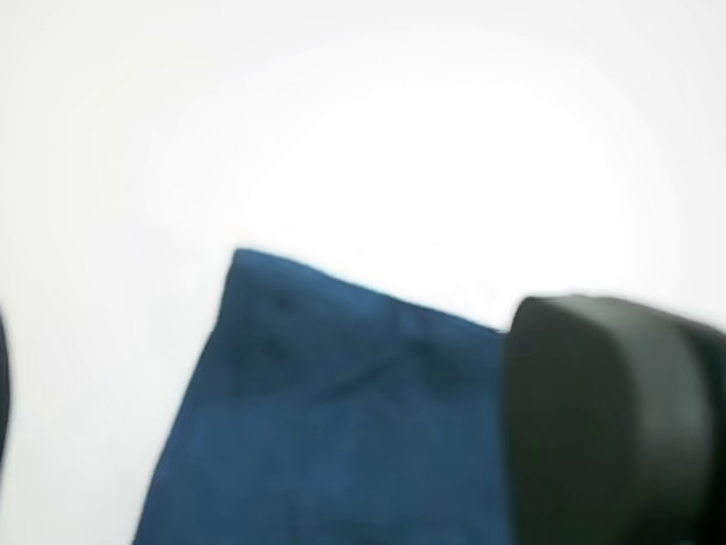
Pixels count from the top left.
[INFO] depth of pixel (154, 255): 0.204 m
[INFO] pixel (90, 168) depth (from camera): 0.213 m
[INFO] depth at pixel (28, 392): 0.188 m
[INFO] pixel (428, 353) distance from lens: 0.194 m
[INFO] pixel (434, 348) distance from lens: 0.194 m
